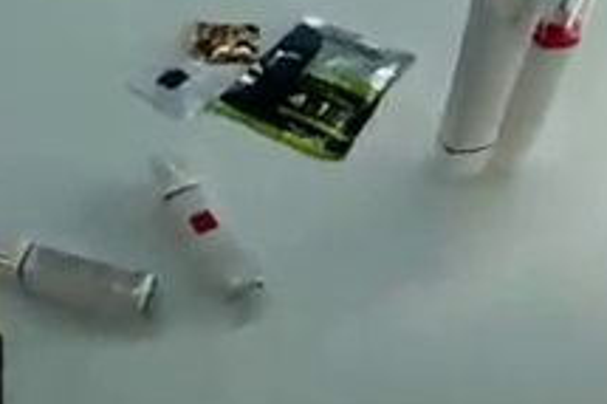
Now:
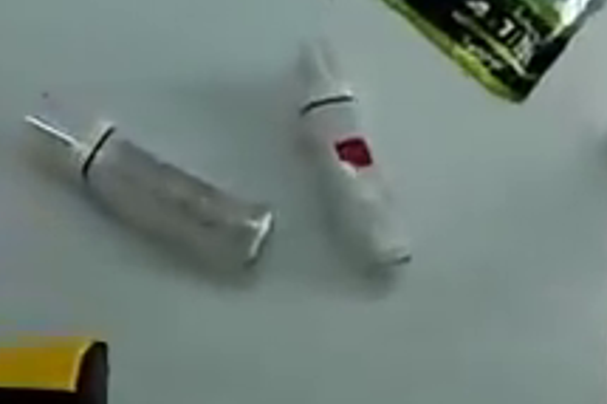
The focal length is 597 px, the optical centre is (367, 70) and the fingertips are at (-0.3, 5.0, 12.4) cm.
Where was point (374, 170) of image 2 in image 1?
[220, 231]
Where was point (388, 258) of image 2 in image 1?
[238, 290]
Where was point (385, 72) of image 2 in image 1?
[228, 164]
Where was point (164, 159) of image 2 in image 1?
[70, 253]
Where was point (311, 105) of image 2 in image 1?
[169, 196]
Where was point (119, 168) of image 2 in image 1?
[41, 268]
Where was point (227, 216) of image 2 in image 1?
[120, 284]
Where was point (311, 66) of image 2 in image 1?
[164, 168]
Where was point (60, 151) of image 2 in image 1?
[0, 268]
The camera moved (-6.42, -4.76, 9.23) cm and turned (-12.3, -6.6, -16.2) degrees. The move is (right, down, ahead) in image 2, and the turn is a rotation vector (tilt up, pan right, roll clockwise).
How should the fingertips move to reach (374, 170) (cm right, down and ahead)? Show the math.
Match in image 1: (220, 231)
Lens distortion: small
Without the rotation = (220, 231) rotated by (12.3, 6.6, 16.2) degrees = (274, 63)
Disparity in y = 63 - 170 = -107 px
Pixels from centre = 63 - 70 = -7 px
Depth = (focal length × move down - pixels from centre × move ahead) / disparity = (597 × (-4.76) - (-7) × 9.23) / (-107) = (-2841.72 - (-64.61)) / (-107) = -2777.11 / (-107) = 26.0 cm
Right of the camera = (x - centre x) × depth / focal length = (374 - 367) × 26.0 / 597 = 0.3 cm
Down from the camera = (y - centre y) × depth / focal length = (170 - 70) × 26.0 / 597 = 4.4 cm
From the fingertips = (right, down, depth) - fingertips = (0.3, 4.4, 26.0) - (-0.3, 5.0, 12.4) = (0.6, -0.6, 13.6) cm
If I closed now, would that point be between the fingertips? no
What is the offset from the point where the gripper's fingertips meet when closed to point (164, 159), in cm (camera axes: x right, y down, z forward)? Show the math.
Match in image 1: (70, 253)
Lens distortion: too large to triangulate
Depth by eye ≈ 27.3 cm
Right of the camera ≈ -9.8 cm
Down from the camera ≈ 4.3 cm
From the fingertips = (right, down, depth) - fingertips = (-9.8, 4.3, 27.3) - (-0.3, 5.0, 12.4) = (-9.5, -0.7, 14.9) cm
If I closed now, would that point be between the fingertips? no
